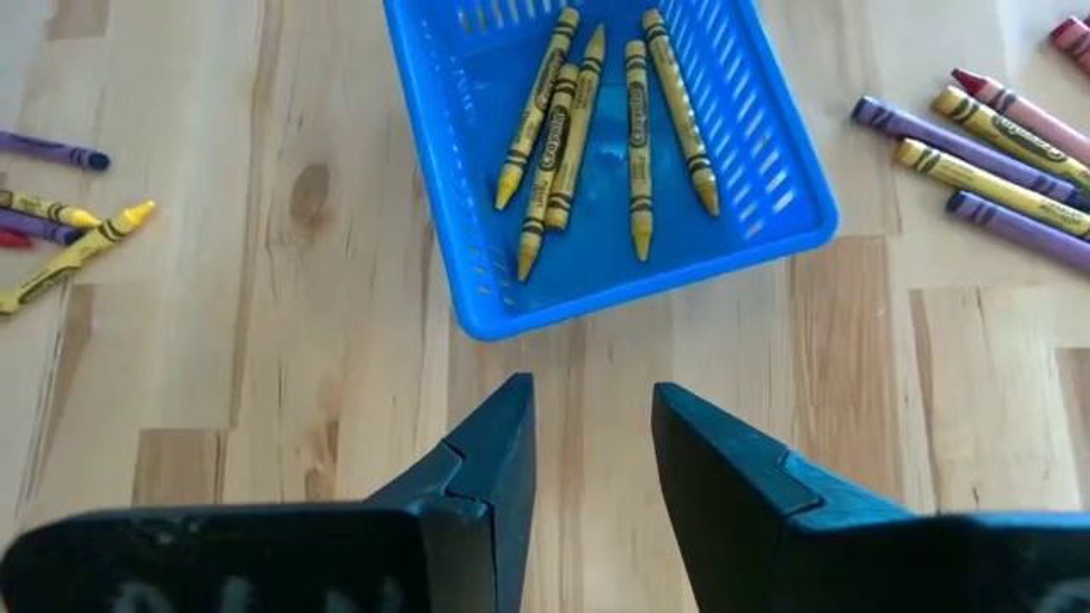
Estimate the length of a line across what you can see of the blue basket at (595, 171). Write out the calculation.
Real size ≈ 11.3 cm
Opposite edges: (423, 174), (785, 86)
Size in pixels = √((785 − 423)² + (174 − 86)²) = 373 px
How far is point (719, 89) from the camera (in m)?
0.197
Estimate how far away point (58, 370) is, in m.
0.238
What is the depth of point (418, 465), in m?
0.069
